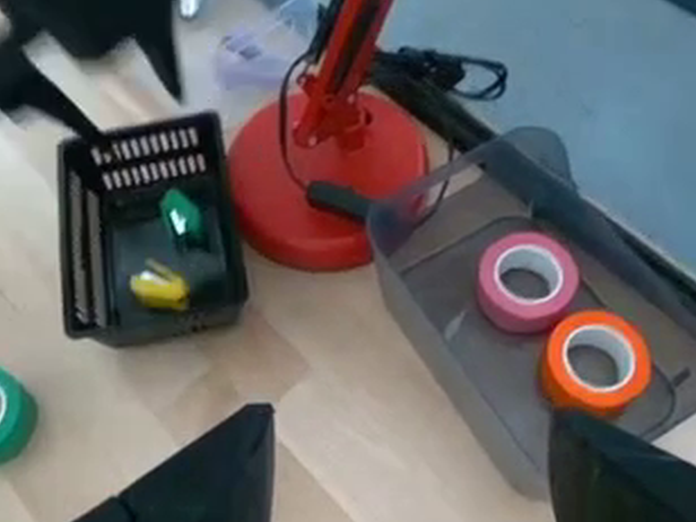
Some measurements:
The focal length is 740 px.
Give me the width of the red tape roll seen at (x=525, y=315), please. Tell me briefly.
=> Around 6.3 cm across.
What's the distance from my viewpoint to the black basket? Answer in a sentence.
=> The depth is 52.5 cm.
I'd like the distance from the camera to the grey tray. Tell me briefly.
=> Roughly 50.7 cm from the viewpoint.
